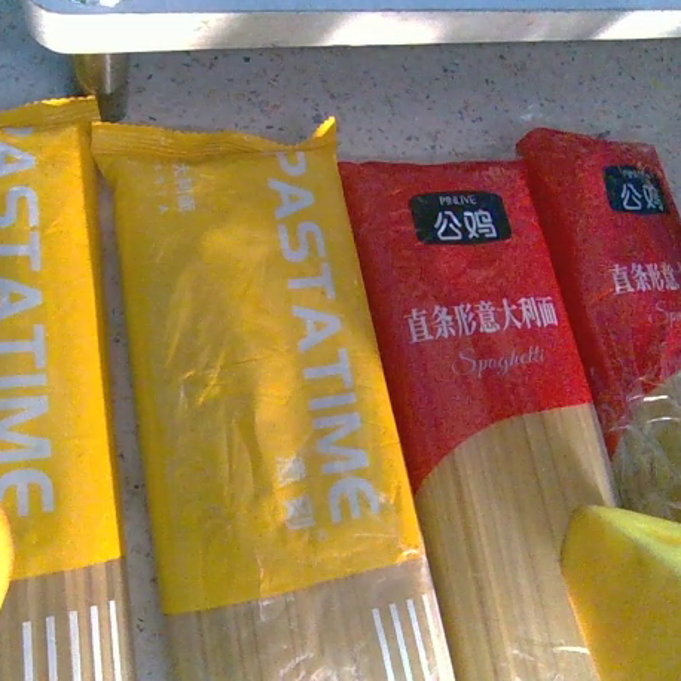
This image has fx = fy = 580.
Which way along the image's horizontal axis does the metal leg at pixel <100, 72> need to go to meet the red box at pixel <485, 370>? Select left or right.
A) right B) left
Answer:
A
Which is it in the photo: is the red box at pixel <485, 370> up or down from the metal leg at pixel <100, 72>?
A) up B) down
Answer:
B
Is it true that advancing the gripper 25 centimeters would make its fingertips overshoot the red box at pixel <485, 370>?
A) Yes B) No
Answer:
A
